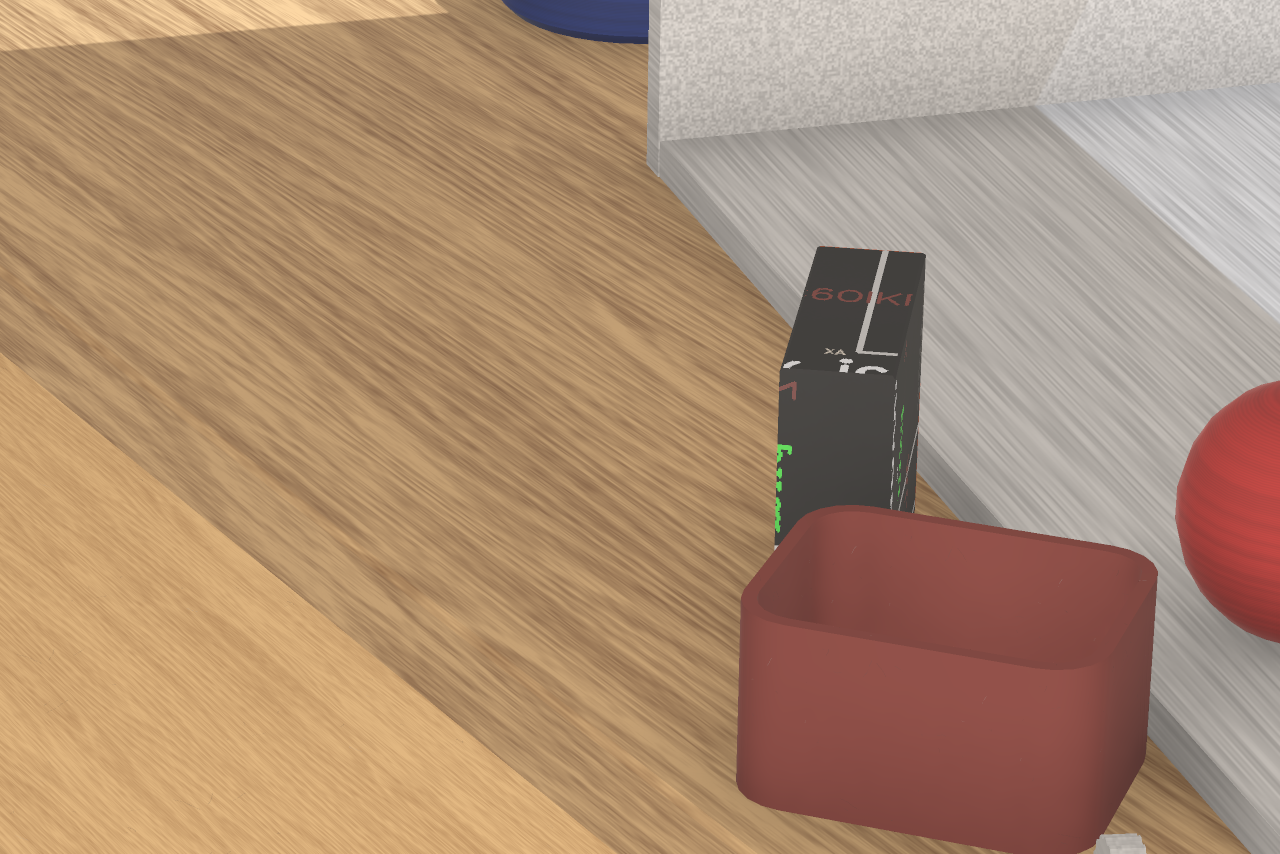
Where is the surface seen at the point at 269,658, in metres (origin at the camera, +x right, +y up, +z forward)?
(-0.260, -0.163, 3.268)

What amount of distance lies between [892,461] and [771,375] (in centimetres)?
18.5

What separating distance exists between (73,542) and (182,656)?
8.20 inches

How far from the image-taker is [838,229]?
141.9 cm

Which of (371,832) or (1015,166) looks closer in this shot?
(1015,166)

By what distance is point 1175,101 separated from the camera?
60.17 inches

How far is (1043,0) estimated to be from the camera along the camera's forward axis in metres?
1.51

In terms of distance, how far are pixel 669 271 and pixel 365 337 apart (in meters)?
0.10

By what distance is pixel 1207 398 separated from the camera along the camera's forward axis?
4.280 feet

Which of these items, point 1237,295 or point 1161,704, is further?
point 1237,295

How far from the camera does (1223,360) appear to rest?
4.362 feet

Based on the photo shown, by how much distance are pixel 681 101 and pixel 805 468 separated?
33.8 centimetres

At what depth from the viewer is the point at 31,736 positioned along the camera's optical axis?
124.25 inches

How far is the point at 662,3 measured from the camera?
1.47 metres

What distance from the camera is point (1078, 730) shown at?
1075 millimetres

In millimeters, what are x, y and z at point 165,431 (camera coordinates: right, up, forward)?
(-135, -1, 1328)
